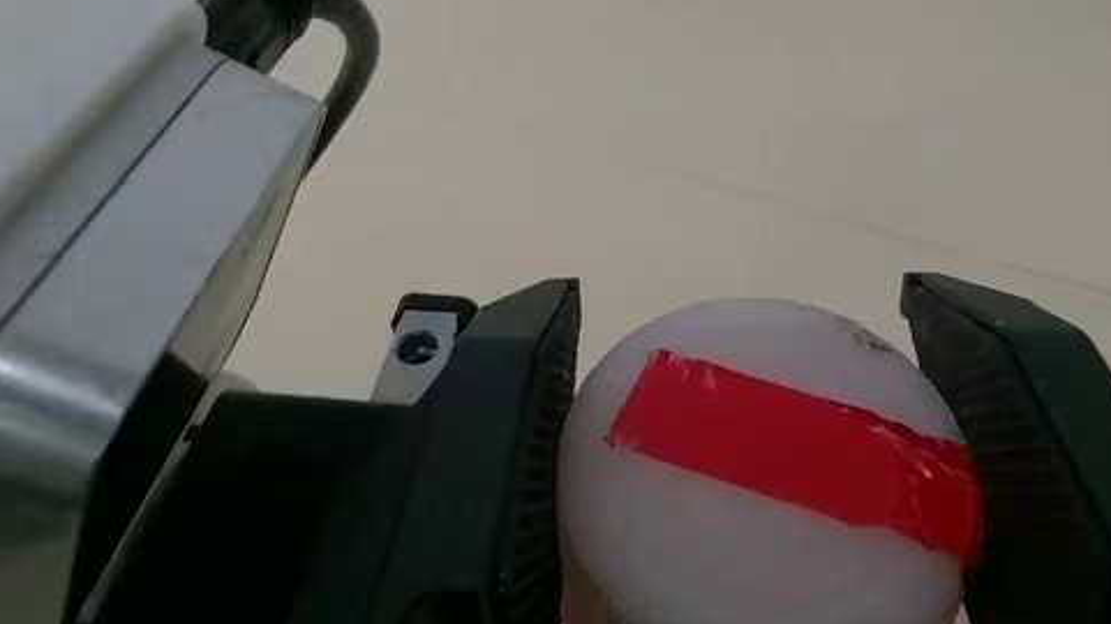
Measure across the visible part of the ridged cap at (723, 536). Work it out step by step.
True span: about 3.3 cm
Endpoints: (562, 536), (980, 536)
Span in pixels = 980 - 562 = 418 px
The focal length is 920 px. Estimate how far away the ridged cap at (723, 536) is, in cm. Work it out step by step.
Depth = focal length * true span / span in pixels = 920 * 3.3 / 418 = 7.3 cm
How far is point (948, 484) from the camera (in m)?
0.073
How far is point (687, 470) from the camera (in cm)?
7.3
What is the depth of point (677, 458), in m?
0.073
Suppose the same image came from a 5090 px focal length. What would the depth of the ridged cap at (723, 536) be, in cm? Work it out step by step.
Depth = focal length * true span / span in pixels = 5090 * 3.3 / 418 = 40.2 cm
